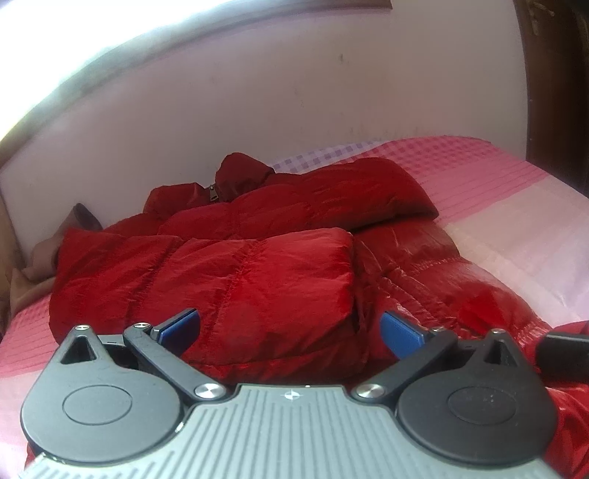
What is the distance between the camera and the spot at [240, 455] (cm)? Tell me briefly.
The spot at [240, 455] sits 4.2 cm from the camera.
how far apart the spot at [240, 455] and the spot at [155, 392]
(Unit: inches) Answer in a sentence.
A straight line from the spot at [240, 455] to the spot at [155, 392] would be 1.1 in long.
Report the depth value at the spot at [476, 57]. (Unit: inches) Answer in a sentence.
The spot at [476, 57] lies at roughly 20.5 in from the camera.
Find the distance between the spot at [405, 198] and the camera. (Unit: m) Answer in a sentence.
The estimated depth of the spot at [405, 198] from the camera is 0.282 m.
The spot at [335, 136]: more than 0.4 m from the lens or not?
Yes.
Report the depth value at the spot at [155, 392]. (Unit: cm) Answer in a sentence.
Relative to the camera, the spot at [155, 392] sits at a depth of 5.6 cm.
